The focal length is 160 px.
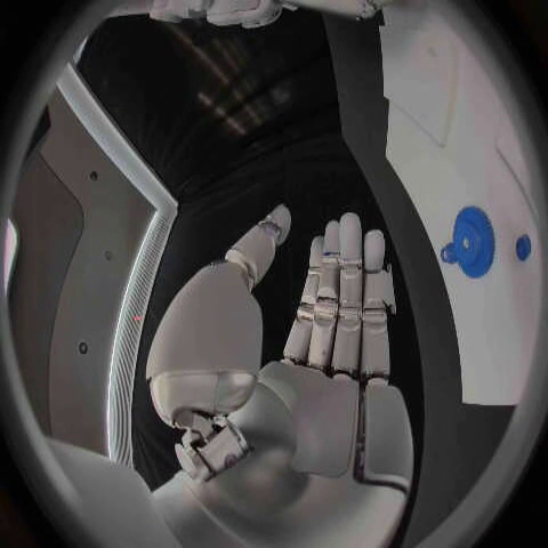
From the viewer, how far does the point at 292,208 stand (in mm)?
868

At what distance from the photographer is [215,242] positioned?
42.66 inches

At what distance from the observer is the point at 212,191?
4.330ft

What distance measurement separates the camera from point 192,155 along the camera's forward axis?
1.130 m

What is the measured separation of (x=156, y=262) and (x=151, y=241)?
0.185 m

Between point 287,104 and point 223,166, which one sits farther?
point 223,166

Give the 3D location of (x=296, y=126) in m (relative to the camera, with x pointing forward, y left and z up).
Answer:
(1.010, -0.149, 0.934)

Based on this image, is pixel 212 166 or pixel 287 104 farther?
pixel 212 166

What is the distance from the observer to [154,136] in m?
0.843

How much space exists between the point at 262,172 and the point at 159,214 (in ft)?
3.931

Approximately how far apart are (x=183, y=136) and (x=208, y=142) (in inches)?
8.65

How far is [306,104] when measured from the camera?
85.1 centimetres

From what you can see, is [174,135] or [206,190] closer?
[174,135]

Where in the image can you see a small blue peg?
[523,247]

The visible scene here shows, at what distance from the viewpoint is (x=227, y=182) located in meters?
1.253

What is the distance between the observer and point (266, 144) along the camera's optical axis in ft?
3.613

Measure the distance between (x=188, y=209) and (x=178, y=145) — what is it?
55.1 cm

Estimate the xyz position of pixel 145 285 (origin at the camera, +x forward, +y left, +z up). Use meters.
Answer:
(1.242, 1.324, -0.088)
